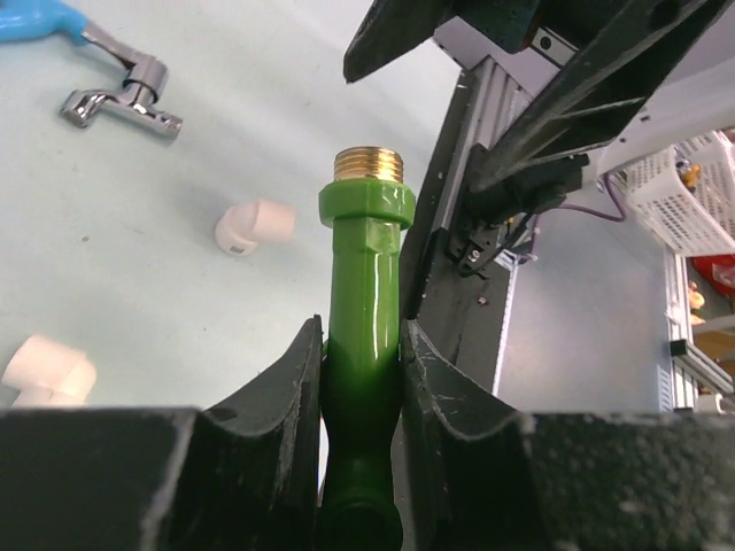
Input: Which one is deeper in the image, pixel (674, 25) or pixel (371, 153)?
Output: pixel (674, 25)
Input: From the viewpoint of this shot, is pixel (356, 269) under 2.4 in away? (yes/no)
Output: No
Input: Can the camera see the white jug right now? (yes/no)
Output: No
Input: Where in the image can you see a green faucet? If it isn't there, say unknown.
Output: (368, 270)
